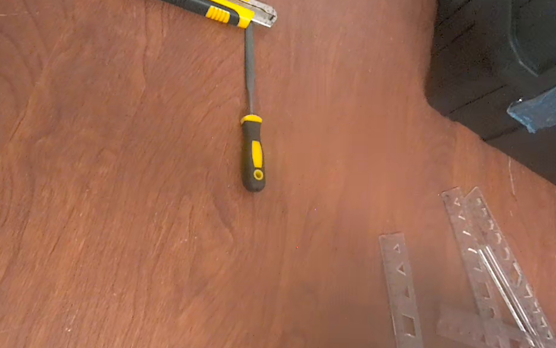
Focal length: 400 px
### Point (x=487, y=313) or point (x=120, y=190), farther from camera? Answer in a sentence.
In terms of distance to the camera, between point (x=487, y=313) and point (x=120, y=190) the larger belongs to point (x=487, y=313).

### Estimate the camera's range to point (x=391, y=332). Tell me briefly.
Measured from the camera, point (x=391, y=332) is 36.1 centimetres away.

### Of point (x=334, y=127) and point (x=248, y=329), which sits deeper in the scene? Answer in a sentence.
Of point (x=334, y=127) and point (x=248, y=329), the one sitting further away is point (x=334, y=127).

